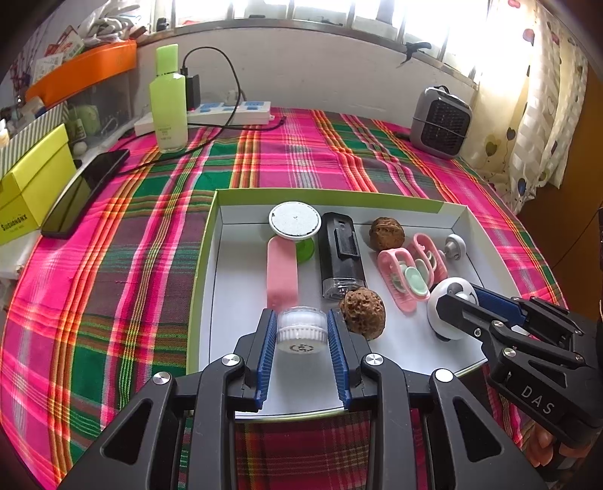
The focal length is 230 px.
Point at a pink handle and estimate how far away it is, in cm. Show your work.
Pixel: (282, 271)
Edges: (266, 274), (297, 274)
Apparent size = 297 − 266 = 31 px
Physical size ≈ 1.8 cm
Distance = focal length × physical size / apparent size = 230 × 1.8 / 31 = 13.4 cm
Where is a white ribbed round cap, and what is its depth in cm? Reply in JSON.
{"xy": [300, 334], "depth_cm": 10.7}
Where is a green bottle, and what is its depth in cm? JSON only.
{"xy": [169, 102], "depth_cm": 21.0}
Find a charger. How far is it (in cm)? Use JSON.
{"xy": [193, 92], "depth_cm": 29.1}
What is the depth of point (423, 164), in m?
0.328
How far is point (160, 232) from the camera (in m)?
0.174
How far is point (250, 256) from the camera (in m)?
0.166
